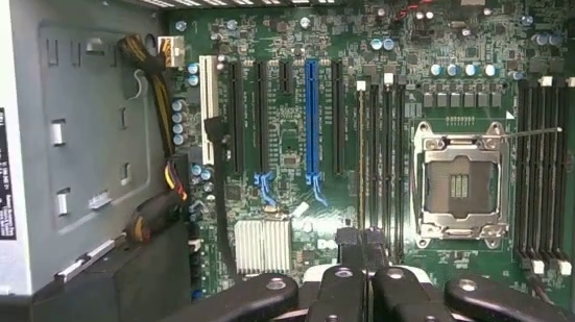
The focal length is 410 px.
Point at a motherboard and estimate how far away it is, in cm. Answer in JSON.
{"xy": [374, 110], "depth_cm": 32.3}
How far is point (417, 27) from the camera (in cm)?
31.7
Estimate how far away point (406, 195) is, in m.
0.328
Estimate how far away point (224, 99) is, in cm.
33.3
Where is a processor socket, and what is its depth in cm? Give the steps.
Position in the image: (460, 173)
Opposite edges: (460, 133), (460, 239)
Size in the image = 239 − 133 = 106 px
Physical size ≈ 8.4 cm
Depth = focal length × physical size / size in the image = 410 × 8.4 / 106 = 32.5 cm
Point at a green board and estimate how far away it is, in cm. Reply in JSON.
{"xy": [261, 34], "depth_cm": 32.7}
